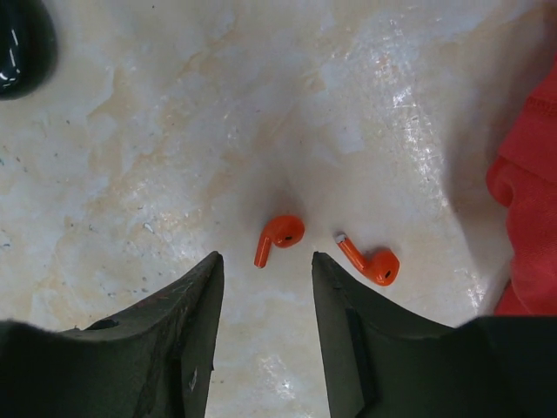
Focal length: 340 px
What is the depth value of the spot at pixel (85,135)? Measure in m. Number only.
0.154
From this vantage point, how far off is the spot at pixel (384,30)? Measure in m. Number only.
0.127
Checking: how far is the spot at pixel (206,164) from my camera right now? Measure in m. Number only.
0.154
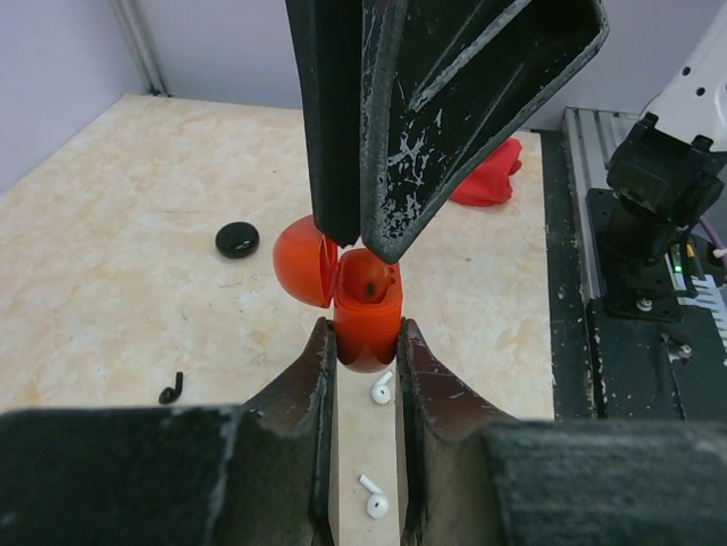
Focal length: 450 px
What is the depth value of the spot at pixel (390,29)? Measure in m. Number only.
0.087
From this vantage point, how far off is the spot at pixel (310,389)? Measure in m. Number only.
0.090
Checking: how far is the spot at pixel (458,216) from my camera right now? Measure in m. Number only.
0.540
